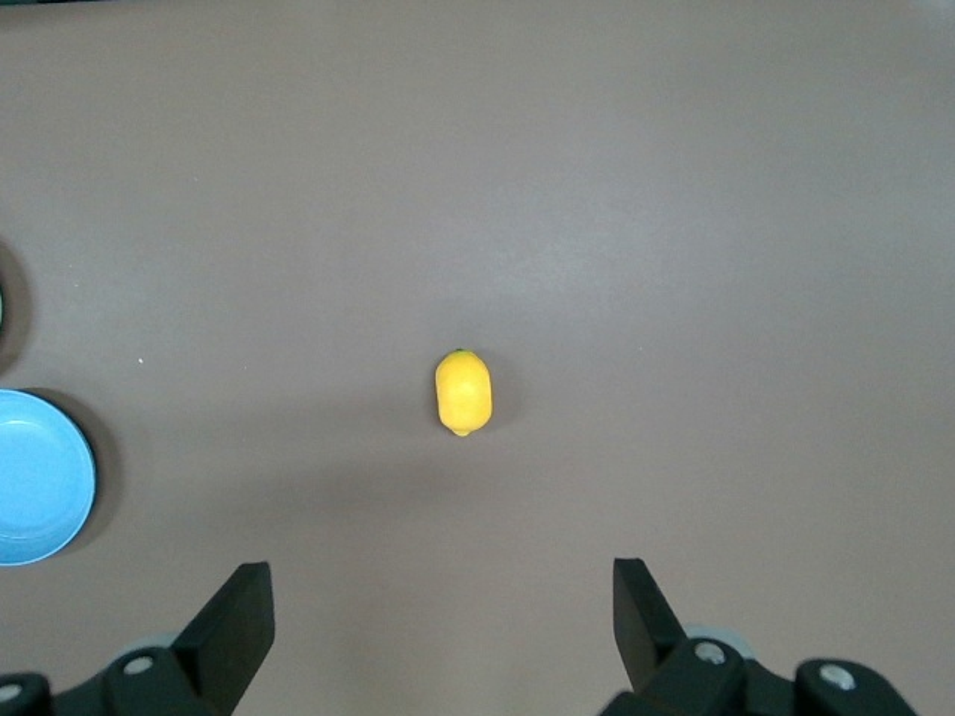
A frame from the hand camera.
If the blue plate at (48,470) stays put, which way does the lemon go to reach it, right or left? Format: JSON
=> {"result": "left"}
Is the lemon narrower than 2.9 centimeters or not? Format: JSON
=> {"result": false}
